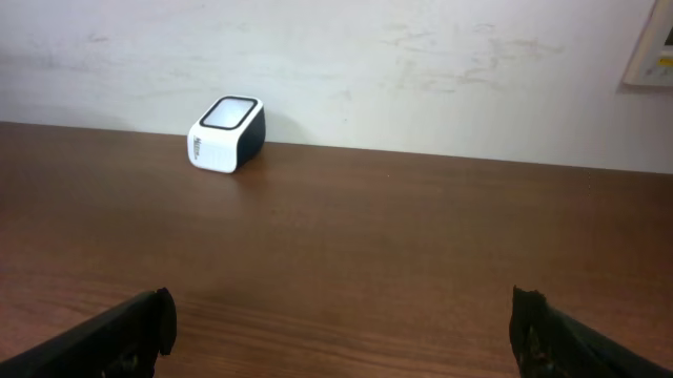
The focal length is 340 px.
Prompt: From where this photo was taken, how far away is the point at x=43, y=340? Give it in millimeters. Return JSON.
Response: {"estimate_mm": 274}

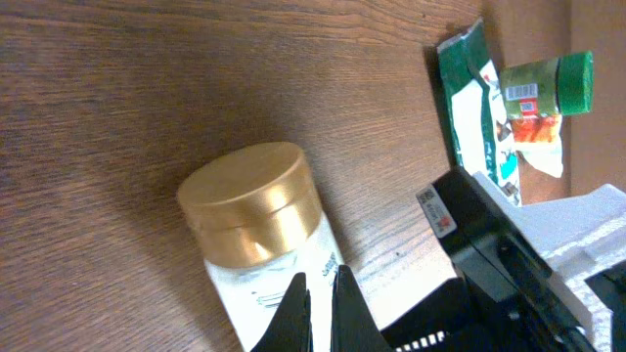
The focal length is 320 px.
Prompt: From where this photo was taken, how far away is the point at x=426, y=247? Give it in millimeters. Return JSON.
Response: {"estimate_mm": 282}

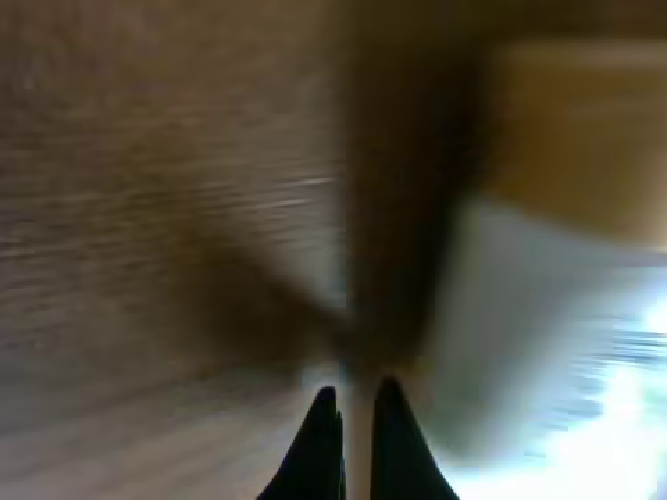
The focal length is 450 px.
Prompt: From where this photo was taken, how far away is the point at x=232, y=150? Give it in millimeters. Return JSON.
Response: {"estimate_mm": 86}

